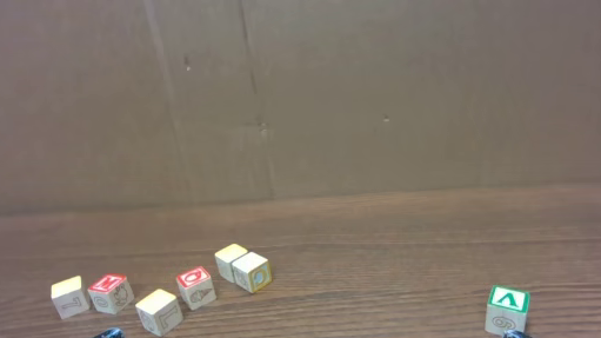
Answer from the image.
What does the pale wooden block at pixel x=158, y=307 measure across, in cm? about 4.0 centimetres
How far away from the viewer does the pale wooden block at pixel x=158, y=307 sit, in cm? about 37.2 centimetres
